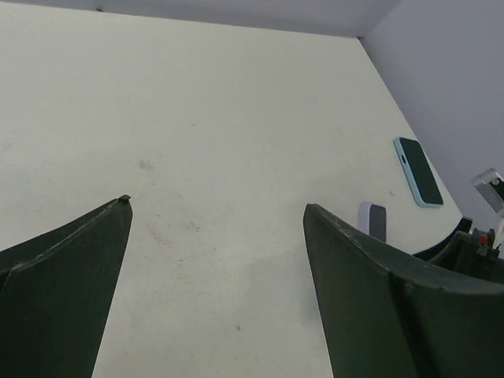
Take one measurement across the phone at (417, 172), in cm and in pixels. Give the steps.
Real size ≈ 15.0 cm
Edge pixels: (404, 138), (431, 206)
Size in pixels = sqrt((431 - 404)^2 + (206 - 138)^2) = 73 px
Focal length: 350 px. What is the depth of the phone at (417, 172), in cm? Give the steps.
Distance = focal length * real size / size in pixels = 350 * 15.0 / 73 = 71.9 cm
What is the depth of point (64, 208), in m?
0.371
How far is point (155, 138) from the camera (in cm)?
46.1
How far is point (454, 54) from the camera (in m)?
0.724
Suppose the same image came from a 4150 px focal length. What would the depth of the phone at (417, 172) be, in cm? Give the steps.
Distance = focal length * real size / size in pixels = 4150 * 15.0 / 73 = 852.7 cm
